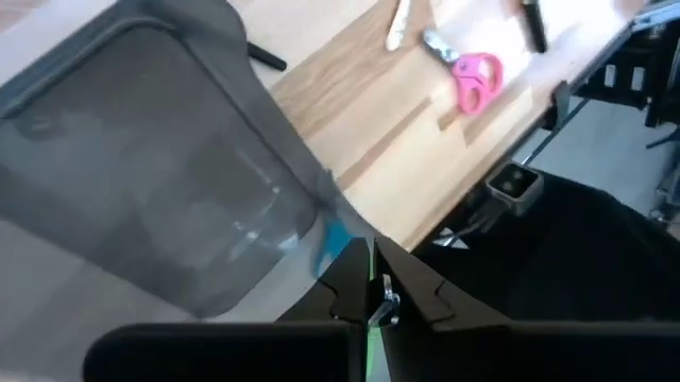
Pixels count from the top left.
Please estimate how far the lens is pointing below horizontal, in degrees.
47°.
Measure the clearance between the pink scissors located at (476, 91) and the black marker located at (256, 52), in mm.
120 millimeters.
